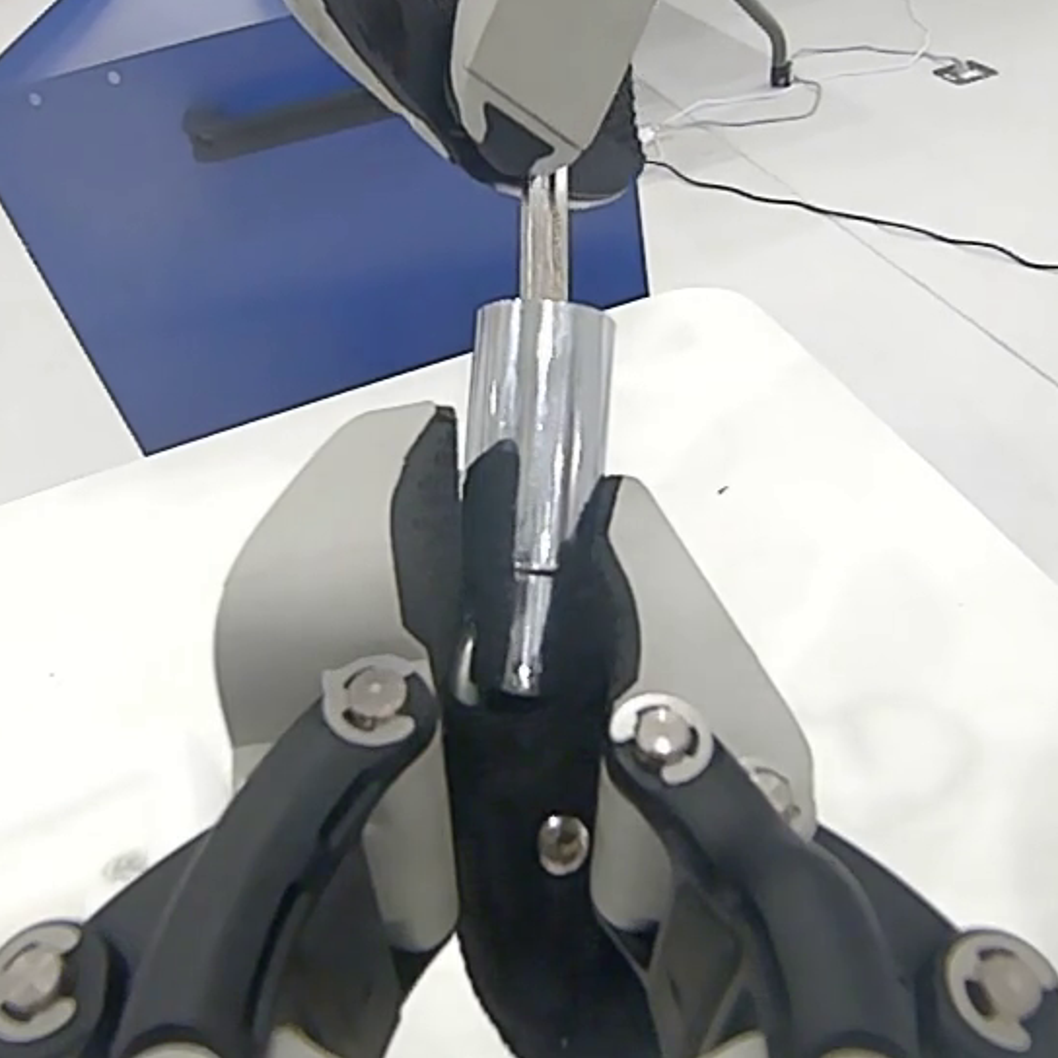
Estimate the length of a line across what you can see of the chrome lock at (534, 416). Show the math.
Real span ≈ 6.9 cm
Endpoints: (517, 691), (551, 173)
Apparent span = √((551 - 517)² + (691 - 173)²) = 519 px
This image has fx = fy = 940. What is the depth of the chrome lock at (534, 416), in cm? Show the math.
Depth = focal length · real span / apparent span = 940 · 6.9 / 519 = 12.5 cm
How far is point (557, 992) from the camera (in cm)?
11.2
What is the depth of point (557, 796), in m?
0.109
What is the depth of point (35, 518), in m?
0.583
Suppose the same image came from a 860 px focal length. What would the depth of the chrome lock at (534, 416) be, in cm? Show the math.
Depth = focal length · real span / apparent span = 860 · 6.9 / 519 = 11.4 cm
